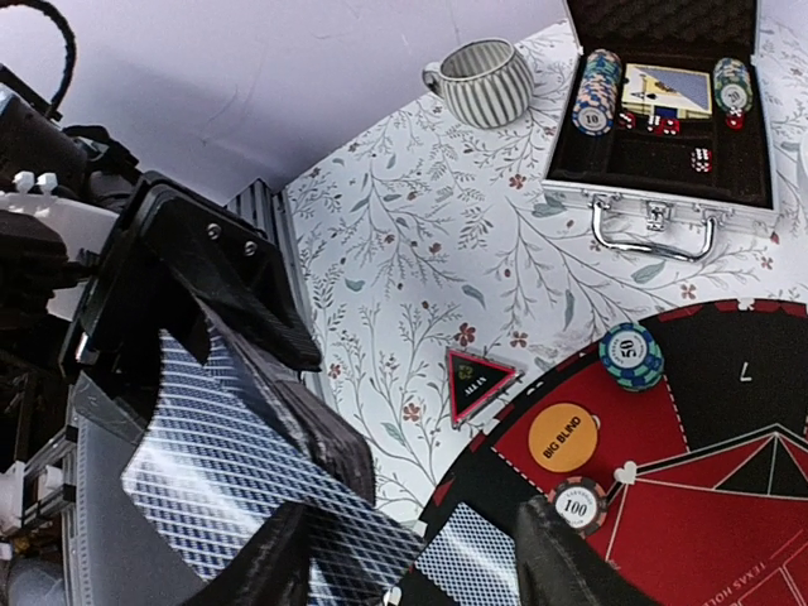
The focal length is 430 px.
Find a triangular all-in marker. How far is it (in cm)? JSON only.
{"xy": [479, 383], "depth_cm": 31.6}
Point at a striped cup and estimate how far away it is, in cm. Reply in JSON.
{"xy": [485, 82], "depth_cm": 38.3}
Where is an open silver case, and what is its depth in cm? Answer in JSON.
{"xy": [658, 215], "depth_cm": 29.0}
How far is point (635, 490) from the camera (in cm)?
23.6
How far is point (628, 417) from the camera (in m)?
0.260
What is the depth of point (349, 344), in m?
0.402
